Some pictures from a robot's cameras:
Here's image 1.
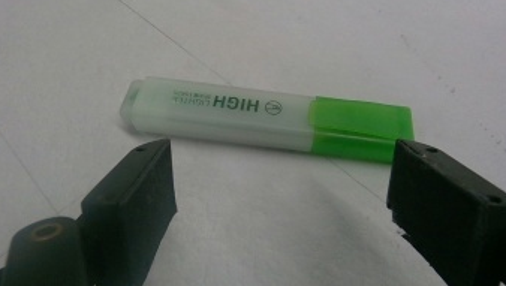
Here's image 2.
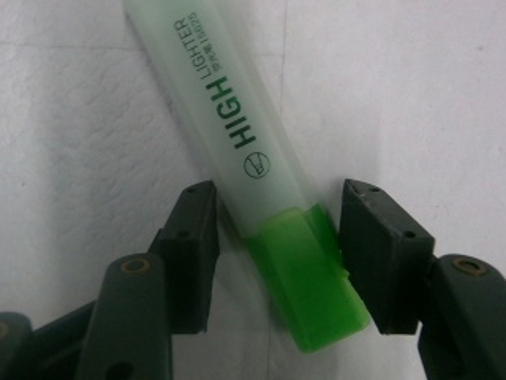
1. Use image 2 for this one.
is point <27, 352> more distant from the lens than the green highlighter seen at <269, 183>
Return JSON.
{"result": false}
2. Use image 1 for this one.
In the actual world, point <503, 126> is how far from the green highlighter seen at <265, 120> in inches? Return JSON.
{"result_in": 4.4}
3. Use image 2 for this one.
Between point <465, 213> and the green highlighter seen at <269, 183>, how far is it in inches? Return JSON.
{"result_in": 2.7}
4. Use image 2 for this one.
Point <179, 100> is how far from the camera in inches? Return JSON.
{"result_in": 3.7}
